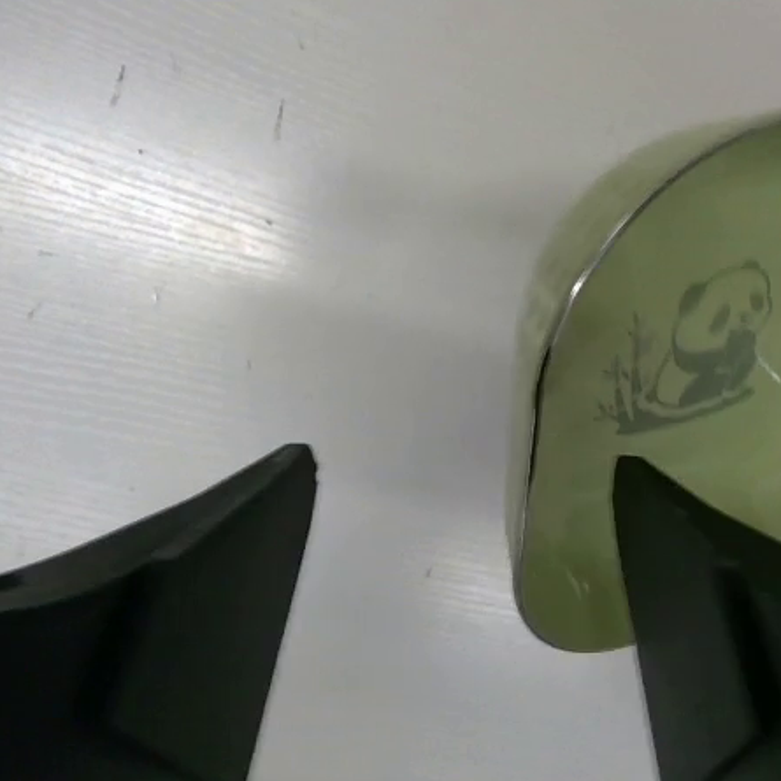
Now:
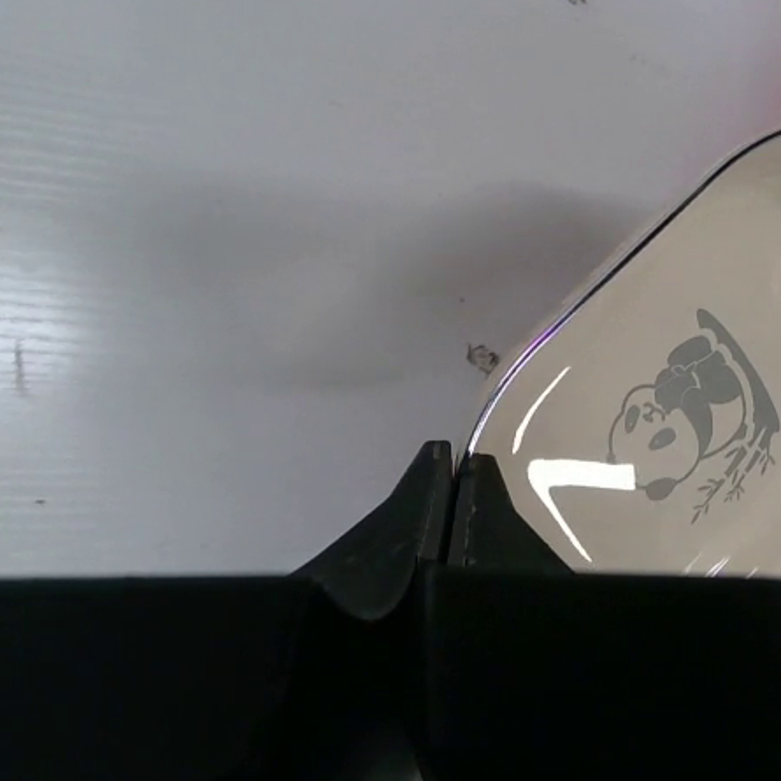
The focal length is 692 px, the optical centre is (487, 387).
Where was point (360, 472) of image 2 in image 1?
[501, 278]
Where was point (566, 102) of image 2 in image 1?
[752, 8]
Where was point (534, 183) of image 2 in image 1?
[706, 73]
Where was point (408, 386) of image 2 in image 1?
[556, 218]
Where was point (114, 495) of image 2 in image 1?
[318, 233]
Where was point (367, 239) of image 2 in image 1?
[552, 86]
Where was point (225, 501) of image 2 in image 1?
[394, 265]
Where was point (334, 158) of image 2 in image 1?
[541, 13]
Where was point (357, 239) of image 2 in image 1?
[544, 84]
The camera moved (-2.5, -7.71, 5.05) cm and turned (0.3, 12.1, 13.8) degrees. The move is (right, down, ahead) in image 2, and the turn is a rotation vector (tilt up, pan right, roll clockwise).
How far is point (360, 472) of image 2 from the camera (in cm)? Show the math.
In image 1: (501, 278)
Lens distortion: small
Corrected for the turn = (501, 278) rotated by (-0.3, -12.1, -13.8) degrees = (328, 297)
Parallax in y = 297 - 472 = -175 px
Pixels from centre = 297 - 387 = -90 px
Depth = (focal length × move down - pixels from centre × move ahead) / parallax = (692 × (-7.71) - (-90) × 5.05) / (-175) = (-5335.32 - (-454.5)) / (-175) = -4880.82 / (-175) = 27.9 cm
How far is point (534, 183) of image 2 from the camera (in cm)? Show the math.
In image 1: (706, 73)
Lens distortion: small
Corrected for the turn = (706, 73) rotated by (-0.3, -12.1, -13.8) degrees = (477, 63)
Parallax in y = 63 - 183 = -120 px
Pixels from centre = 63 - 387 = -324 px
Depth = (focal length × move down - pixels from centre × move ahead) / parallax = (692 × (-7.71) - (-324) × 5.05) / (-120) = (-5335.32 - (-1636.2)) / (-120) = -3699.12 / (-120) = 30.8 cm
